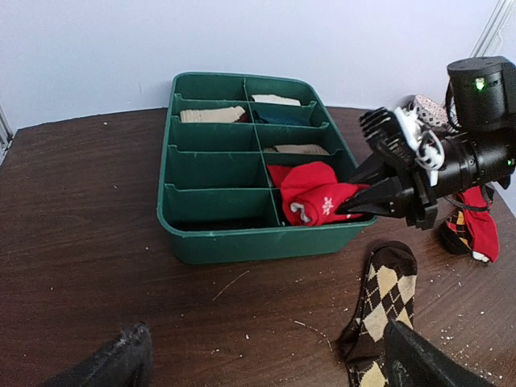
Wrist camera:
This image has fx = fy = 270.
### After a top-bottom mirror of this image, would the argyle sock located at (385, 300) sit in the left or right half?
right

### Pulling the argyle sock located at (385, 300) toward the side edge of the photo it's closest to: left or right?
right

